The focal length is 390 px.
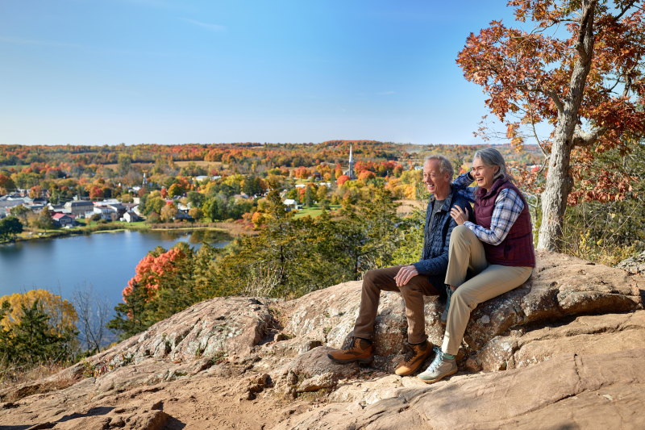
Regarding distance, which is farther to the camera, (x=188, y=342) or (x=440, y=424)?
(x=188, y=342)

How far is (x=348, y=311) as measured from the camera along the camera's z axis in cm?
465

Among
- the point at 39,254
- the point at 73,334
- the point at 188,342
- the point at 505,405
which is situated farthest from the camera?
the point at 39,254

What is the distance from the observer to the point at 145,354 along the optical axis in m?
5.58

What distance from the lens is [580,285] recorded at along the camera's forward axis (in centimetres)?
348

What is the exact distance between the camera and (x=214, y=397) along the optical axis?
151 inches

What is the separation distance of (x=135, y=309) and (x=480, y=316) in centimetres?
3006

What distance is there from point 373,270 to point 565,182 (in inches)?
187

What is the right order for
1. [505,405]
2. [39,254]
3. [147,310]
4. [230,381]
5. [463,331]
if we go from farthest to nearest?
[39,254], [147,310], [230,381], [463,331], [505,405]

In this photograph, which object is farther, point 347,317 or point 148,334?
point 148,334

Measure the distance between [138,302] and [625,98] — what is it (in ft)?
99.5

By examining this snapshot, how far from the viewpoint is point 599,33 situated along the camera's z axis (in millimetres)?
6328

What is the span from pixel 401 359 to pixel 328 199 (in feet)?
209

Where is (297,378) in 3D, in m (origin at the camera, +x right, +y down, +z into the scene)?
(-0.23, 1.56, 3.71)

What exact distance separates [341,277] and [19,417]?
18893 mm

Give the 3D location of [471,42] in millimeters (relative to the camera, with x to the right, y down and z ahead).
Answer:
(2591, -3006, 6785)

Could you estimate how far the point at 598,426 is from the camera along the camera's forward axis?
6.27 feet

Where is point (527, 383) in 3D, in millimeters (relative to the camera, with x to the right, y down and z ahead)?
(1294, 1063, 2457)

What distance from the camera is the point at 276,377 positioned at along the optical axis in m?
3.92

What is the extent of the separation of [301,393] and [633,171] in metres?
10.8

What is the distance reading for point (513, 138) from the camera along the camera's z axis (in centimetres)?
800

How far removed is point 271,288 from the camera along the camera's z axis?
7.93m

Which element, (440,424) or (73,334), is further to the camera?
(73,334)
